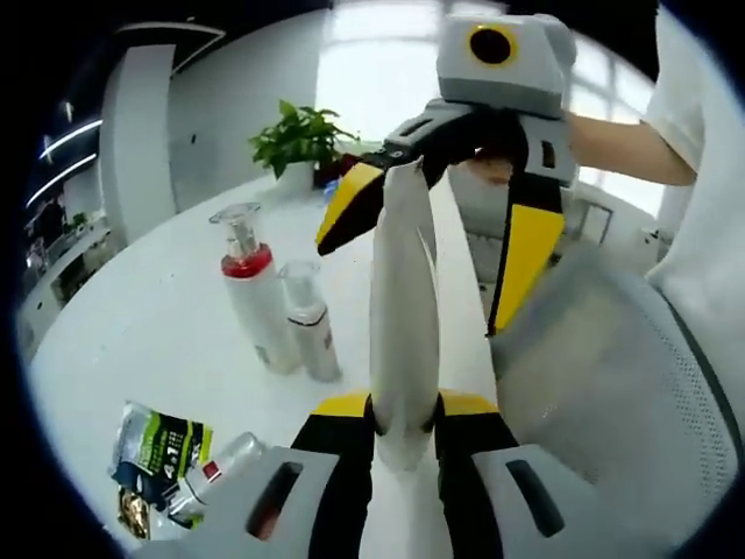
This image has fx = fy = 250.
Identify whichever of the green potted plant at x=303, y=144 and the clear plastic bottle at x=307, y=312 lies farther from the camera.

The green potted plant.

